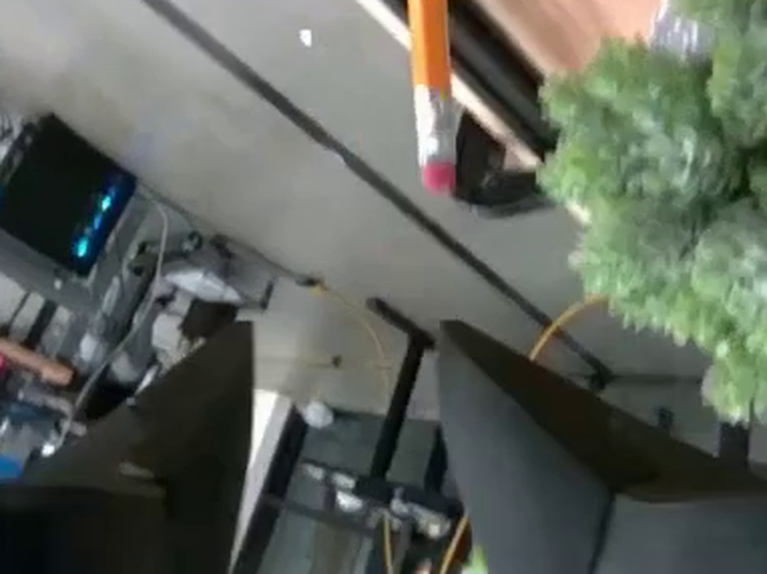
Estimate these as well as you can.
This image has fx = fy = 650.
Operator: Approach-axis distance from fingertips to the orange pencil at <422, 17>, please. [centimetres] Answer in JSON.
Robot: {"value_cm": 3.3}
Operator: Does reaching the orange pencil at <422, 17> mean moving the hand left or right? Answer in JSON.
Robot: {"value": "right"}
